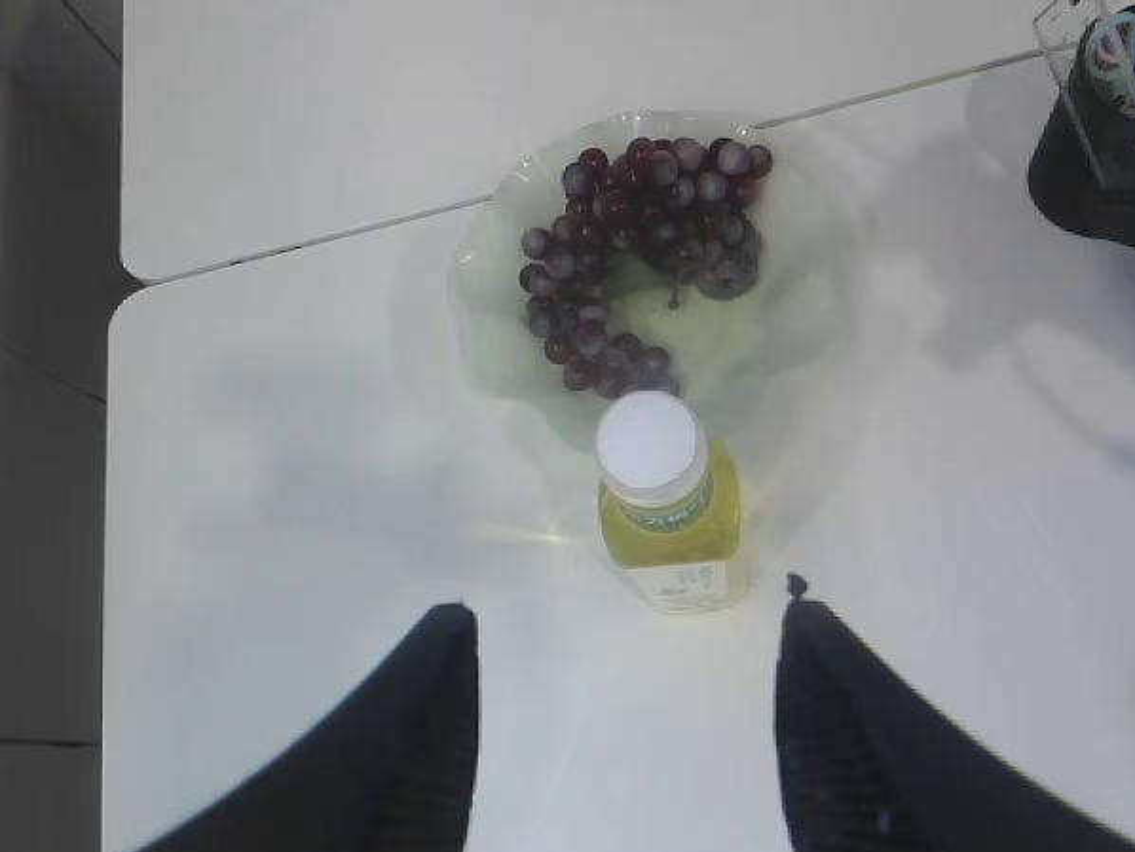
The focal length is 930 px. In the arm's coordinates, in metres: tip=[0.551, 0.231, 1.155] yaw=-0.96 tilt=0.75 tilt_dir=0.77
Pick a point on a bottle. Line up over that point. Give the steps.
Bottle: at (669, 492)
Where the gripper would land: (729, 763)
Gap right in the picture ~ -0.012 m
Gap up in the picture ~ 0.086 m
Picture right, in the arm's axes = (cos(yaw), sin(yaw)) = (cos(-0.96), sin(-0.96)) = (0.574, -0.819)
Picture up, in the arm's axes = (-sin(yaw), cos(yaw)) = (0.819, 0.574)
Move = gap right * picture right + gap up * picture up = -0.012 * (0.574, -0.819) + 0.086 * (0.819, 0.574) = (0.064, 0.059) m
New position = tip + move = (0.551, 0.231) + (0.064, 0.059) = (0.615, 0.290) m
Distance to move = sqrt(0.064**2 + 0.059**2) = 0.087 m
Already lined up (within 0.02 m)? 0.087 >= 0.02, so no
